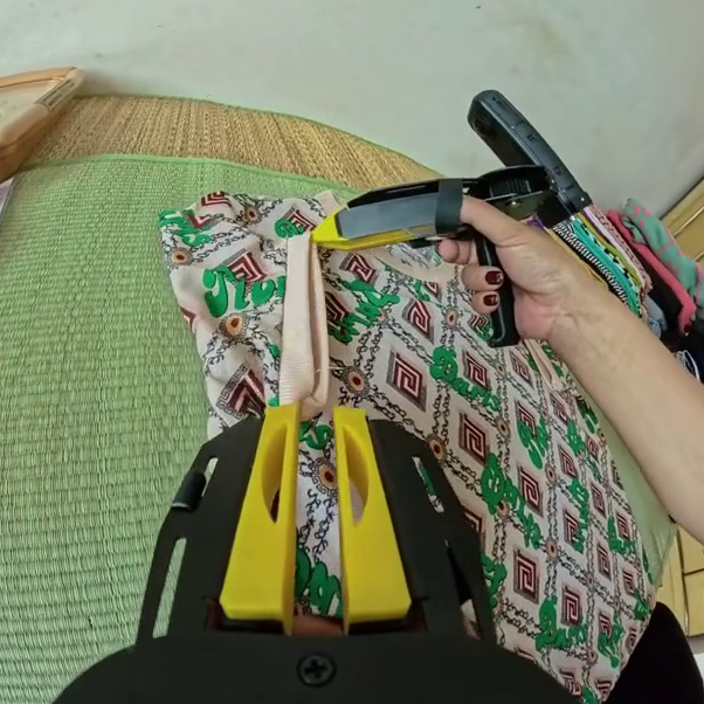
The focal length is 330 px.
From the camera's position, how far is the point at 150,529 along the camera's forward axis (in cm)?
11.5

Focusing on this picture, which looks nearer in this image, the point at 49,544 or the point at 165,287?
the point at 49,544

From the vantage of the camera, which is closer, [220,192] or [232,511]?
[232,511]

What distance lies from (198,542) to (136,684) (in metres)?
0.037

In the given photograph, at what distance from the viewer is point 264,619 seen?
0.164ft

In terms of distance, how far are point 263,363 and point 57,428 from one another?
122 millimetres

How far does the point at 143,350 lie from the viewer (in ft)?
0.537

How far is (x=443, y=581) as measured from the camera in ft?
0.193

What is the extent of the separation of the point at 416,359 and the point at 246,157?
1.026ft

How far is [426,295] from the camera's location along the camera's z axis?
33.5 cm

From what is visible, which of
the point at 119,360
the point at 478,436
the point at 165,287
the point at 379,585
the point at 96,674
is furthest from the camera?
the point at 478,436

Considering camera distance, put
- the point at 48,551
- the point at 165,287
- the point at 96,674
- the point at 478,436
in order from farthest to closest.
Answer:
the point at 478,436 → the point at 165,287 → the point at 48,551 → the point at 96,674

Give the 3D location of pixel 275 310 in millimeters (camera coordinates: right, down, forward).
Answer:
(-52, -29, 222)

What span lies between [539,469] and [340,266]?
260mm

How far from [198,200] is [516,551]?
388 mm

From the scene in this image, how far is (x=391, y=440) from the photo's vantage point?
10.2 centimetres

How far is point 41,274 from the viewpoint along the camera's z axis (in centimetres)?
15.6

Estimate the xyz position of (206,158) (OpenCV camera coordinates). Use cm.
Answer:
(-15.0, -22.1, 31.4)

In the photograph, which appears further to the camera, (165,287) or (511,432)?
(511,432)

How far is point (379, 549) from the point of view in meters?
0.066

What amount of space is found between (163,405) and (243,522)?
111mm

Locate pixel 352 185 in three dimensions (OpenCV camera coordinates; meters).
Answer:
(0.005, -0.227, 0.426)

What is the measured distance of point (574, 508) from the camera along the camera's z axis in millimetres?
264
